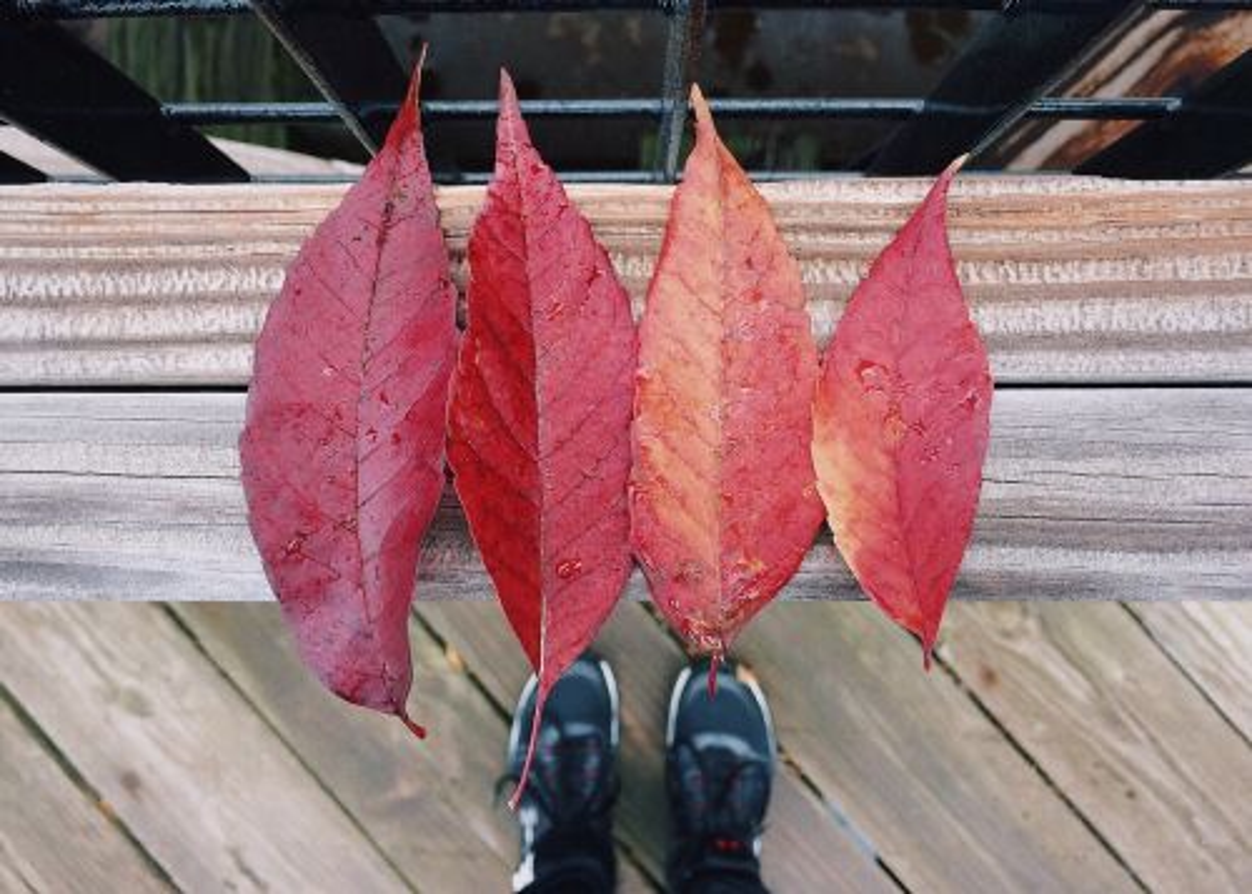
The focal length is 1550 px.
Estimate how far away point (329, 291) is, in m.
0.901
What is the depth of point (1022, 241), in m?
0.984
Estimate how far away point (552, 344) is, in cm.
88.9
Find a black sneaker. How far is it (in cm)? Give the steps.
Position in the image: (569, 780)
Opposite edges: (562, 885), (574, 662)
Span in the image = sqrt((574 - 562)**2 + (885 - 662)**2) = 223 px
Real span ~ 21.0 cm
Distance = focal length * real span / span in the image = 1550 * 21.0 / 223 = 146.0 cm
